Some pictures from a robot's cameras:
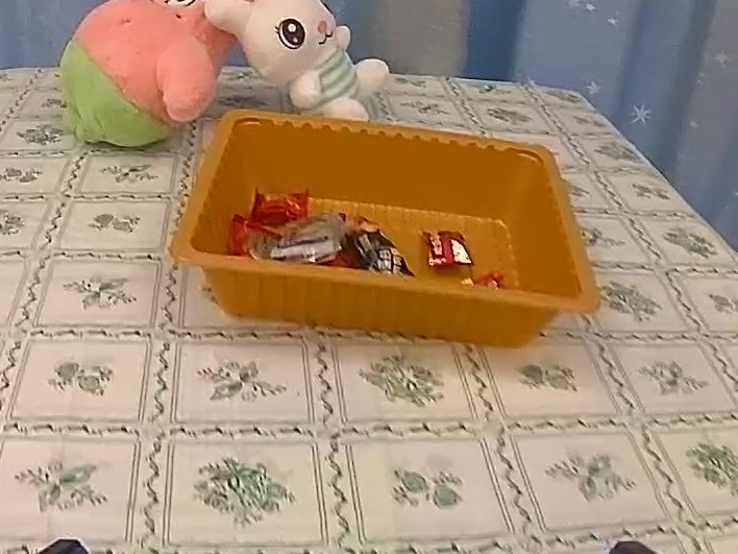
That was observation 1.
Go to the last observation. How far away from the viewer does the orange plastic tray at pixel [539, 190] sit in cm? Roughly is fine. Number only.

59

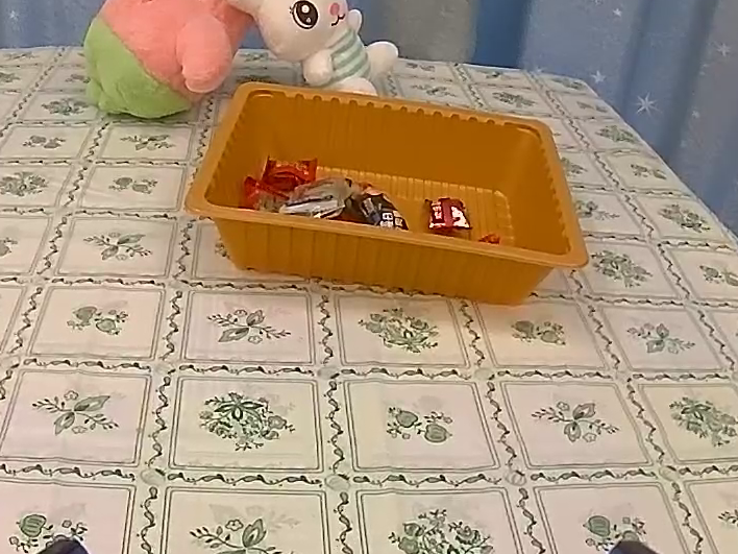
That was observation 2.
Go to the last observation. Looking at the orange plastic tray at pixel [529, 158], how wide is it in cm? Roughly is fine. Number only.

27

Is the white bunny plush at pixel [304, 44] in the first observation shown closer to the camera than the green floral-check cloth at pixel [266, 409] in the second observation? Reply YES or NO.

NO

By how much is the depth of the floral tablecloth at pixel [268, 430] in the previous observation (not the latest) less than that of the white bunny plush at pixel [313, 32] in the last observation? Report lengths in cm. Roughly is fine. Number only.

26

